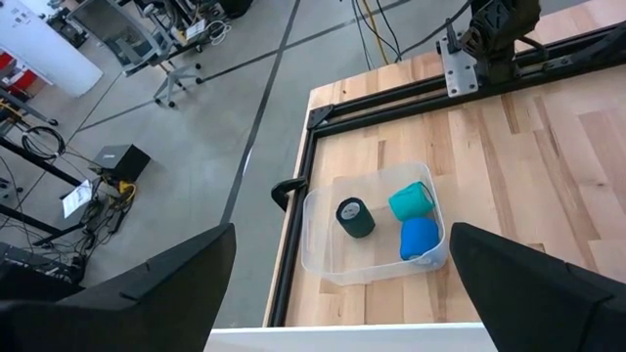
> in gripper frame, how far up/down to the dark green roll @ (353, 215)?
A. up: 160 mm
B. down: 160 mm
B.
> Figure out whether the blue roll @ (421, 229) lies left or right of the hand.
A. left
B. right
B.
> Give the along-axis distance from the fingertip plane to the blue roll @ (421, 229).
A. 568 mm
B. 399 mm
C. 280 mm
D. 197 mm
C.
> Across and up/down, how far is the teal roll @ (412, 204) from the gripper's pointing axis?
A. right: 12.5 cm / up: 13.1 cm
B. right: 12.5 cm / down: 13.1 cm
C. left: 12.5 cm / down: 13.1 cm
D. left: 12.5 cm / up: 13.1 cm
B.
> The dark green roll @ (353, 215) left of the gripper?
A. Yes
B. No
B.
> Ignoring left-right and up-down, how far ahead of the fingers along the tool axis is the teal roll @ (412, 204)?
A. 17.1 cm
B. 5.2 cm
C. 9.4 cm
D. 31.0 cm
D.
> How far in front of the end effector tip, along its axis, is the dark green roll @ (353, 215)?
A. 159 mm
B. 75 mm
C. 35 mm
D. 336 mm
D.
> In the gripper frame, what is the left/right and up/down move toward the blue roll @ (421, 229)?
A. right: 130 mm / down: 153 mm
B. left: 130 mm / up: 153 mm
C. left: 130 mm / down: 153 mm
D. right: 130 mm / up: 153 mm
A.
